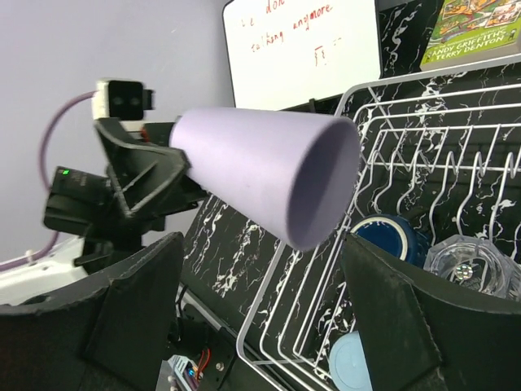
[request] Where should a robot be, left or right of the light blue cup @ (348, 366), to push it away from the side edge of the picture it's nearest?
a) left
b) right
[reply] b
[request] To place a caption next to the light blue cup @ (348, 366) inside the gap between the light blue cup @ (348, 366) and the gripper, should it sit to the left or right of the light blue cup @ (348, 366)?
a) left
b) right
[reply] a
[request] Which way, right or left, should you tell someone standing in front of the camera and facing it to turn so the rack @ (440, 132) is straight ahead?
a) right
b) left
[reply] b
